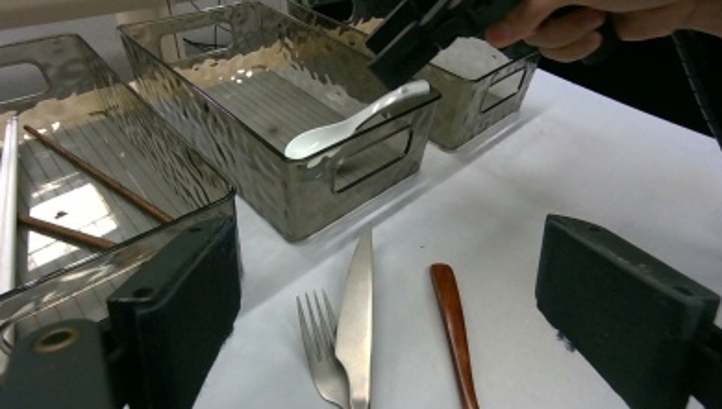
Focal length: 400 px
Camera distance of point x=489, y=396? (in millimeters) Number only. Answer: 227
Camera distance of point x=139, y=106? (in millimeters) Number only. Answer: 288
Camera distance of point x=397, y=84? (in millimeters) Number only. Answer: 253
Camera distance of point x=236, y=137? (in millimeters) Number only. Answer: 276
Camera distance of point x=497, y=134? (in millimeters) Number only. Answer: 433
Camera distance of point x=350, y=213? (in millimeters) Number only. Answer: 321
